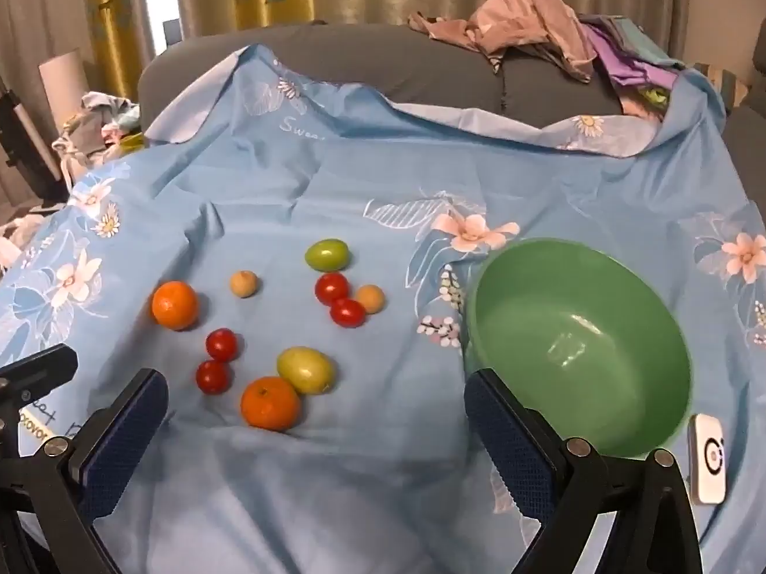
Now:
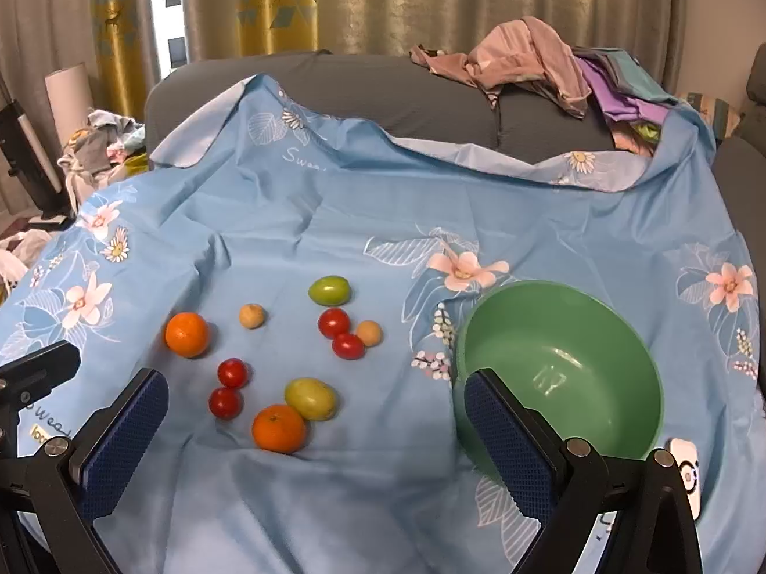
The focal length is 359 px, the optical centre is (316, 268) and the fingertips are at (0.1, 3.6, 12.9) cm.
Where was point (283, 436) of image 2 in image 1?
[274, 411]
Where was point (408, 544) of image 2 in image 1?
[415, 537]
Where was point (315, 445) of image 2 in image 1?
[310, 421]
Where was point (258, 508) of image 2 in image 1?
[247, 493]
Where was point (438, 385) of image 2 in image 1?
[447, 353]
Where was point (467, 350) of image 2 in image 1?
[478, 316]
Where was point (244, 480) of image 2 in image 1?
[232, 462]
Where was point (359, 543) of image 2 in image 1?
[360, 537]
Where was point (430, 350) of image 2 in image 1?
[437, 314]
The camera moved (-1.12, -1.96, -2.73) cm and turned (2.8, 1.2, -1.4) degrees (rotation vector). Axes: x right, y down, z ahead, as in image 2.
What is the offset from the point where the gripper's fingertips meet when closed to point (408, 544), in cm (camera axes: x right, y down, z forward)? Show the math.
In image 1: (415, 537)
Lens distortion: too large to triangulate
Depth ≈ 19.3 cm
Right of the camera ≈ 6.5 cm
Down from the camera ≈ 19.7 cm
Offset = (right, down, depth) - fingertips = (6.5, 19.7, 19.3) - (0.1, 3.6, 12.9) = (6.4, 16.1, 6.4) cm
If I closed now, would that point be between the fingertips? no
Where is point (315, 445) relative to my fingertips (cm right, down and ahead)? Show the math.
In image 1: (310, 421)
Lens distortion: large, but it has little effect on this depth
Without the rotation = (310, 421) rotated by (-2.8, -1.2, 1.4) degrees = (298, 442)
Parallax in x = 298 - 315 = -17 px
Pixels from centre = 298 - 316 = -18 px
Depth = (focal length × move right - pixels from centre × move ahead) / parallax = (359 × (-1.12) - (-18) × (-2.73)) / (-17) = (-402.08 - 49.14) / (-17) = -451.22 / (-17) = 26.5 cm
Right of the camera ≈ -0.2 cm
Down from the camera ≈ 14.4 cm
Offset = (right, down, depth) - fingertips = (-0.2, 14.4, 26.5) - (0.1, 3.6, 12.9) = (-0.3, 10.8, 13.6) cm
If I closed now, would that point be between the fingertips? no
